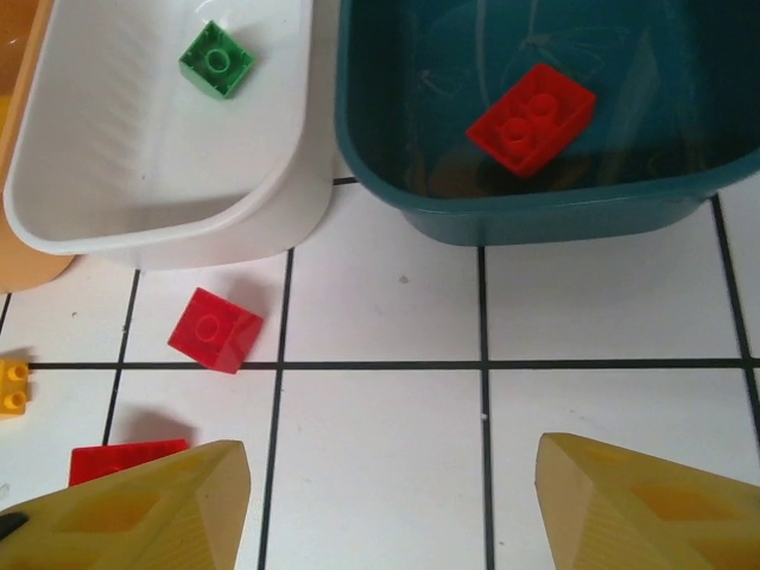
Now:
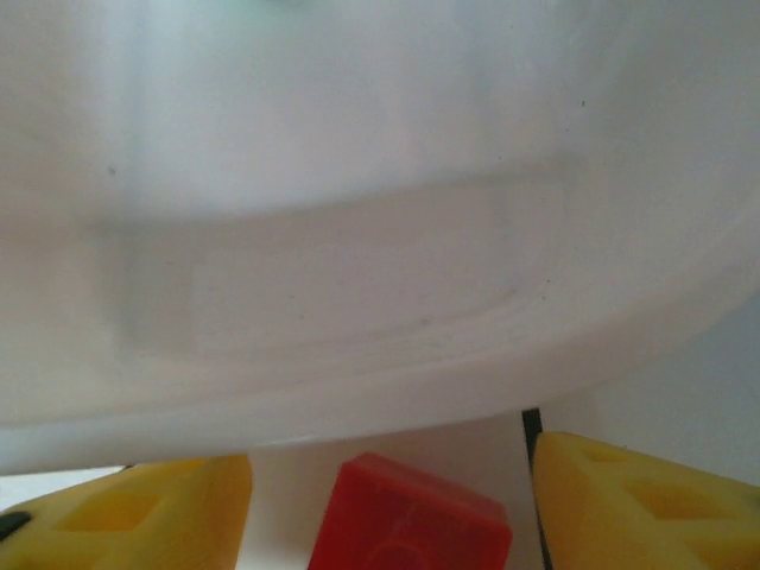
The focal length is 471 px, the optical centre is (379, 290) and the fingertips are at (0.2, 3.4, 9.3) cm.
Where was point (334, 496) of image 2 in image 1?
[191, 300]
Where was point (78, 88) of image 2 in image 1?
[135, 138]
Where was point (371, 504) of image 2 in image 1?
[203, 304]
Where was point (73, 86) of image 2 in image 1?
[134, 135]
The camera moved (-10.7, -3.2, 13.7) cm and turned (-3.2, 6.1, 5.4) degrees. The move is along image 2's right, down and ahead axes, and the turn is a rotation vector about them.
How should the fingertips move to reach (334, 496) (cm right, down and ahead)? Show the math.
In image 1: (191, 300)
Lens distortion: small
Corrected for the turn = (191, 300) rotated by (3.2, -6.1, -5.4) degrees = (131, 295)
Shift in x = 131 − 334 = -203 px
Pixels from centre = 131 − 379 = -248 px
Depth = (focal length × move right − pixels from centre × move ahead) ÷ shift = (471 × (-10.7) − (-248) × 13.7) ÷ (-203) = (-5039.7 − (-3397.6)) ÷ (-203) = -1642.1 ÷ (-203) = 8.1 cm
Right of the camera = (x − centre x) × depth ÷ focal length = (334 − 379) × 8.1 ÷ 471 = -0.8 cm
Down from the camera = (y − centre y) × depth ÷ focal length = (496 − 290) × 8.1 ÷ 471 = 3.5 cm
Offset = (right, down, depth) − fingertips = (-0.8, 3.5, 8.1) − (0.2, 3.4, 9.3) = (-1.0, 0.1, -1.2) cm
Is that point where the fingertips would close? yes
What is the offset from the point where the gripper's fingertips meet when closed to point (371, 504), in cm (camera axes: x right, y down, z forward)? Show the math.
In image 1: (203, 304)
Lens distortion: small
Corrected for the turn = (203, 304) rotated by (3.2, -6.1, -5.4) degrees = (145, 297)
Shift in x = 145 − 371 = -226 px
Pixels from centre = 145 − 379 = -234 px
Depth = (focal length × move right − pixels from centre × move ahead) ÷ shift = (471 × (-10.7) − (-234) × 13.7) ÷ (-226) = (-5039.7 − (-3205.8)) ÷ (-226) = -1833.9 ÷ (-226) = 8.1 cm
Right of the camera = (x − centre x) × depth ÷ focal length = (371 − 379) × 8.1 ÷ 471 = -0.1 cm
Down from the camera = (y − centre y) × depth ÷ focal length = (504 − 290) × 8.1 ÷ 471 = 3.7 cm
Offset = (right, down, depth) − fingertips = (-0.1, 3.7, 8.1) − (0.2, 3.4, 9.3) = (-0.3, 0.3, -1.2) cm
Is that point where the fingertips would close? yes
